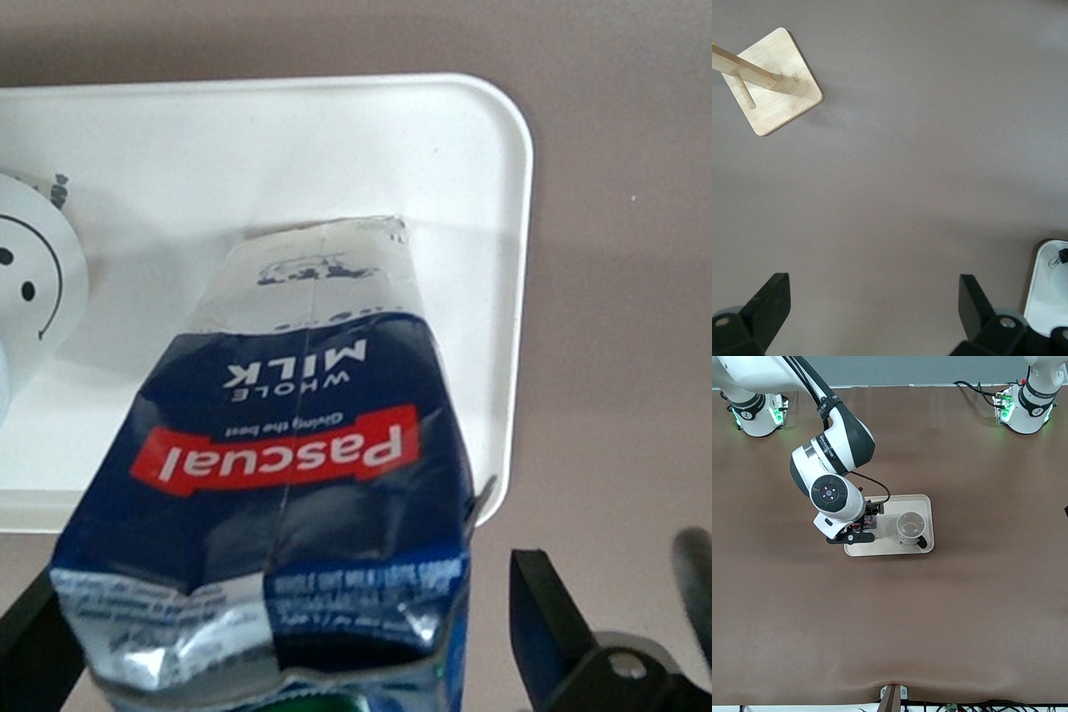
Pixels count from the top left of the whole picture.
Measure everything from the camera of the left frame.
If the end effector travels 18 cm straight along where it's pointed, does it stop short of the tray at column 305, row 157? No.
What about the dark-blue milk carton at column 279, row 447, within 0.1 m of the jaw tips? Yes.
